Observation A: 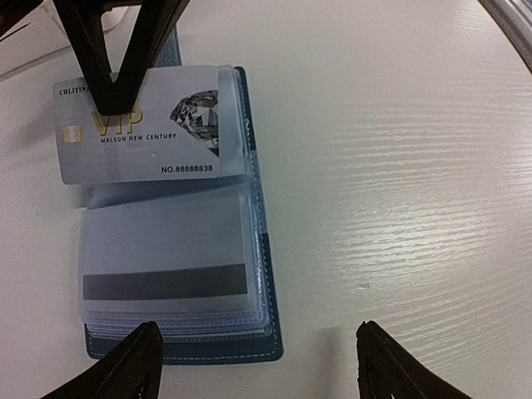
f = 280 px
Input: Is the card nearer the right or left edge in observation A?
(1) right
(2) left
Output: 2
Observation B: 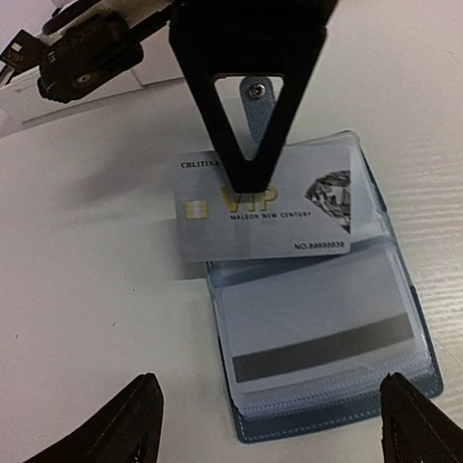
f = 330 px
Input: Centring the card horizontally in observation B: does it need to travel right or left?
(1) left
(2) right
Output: 1
